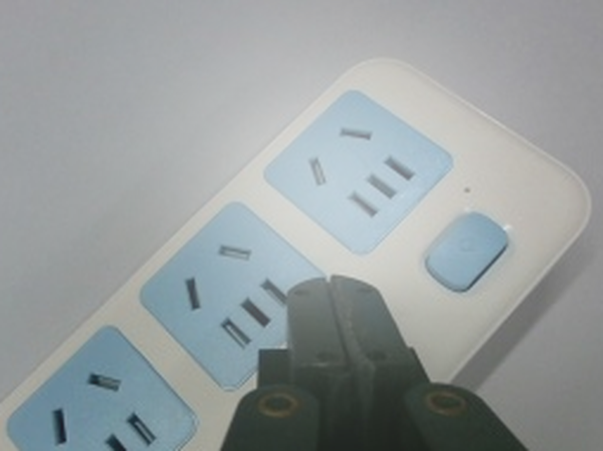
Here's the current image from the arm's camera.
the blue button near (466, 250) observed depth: 11.6 centimeters
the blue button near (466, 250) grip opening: 1.3 centimeters
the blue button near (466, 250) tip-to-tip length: 1.9 centimeters
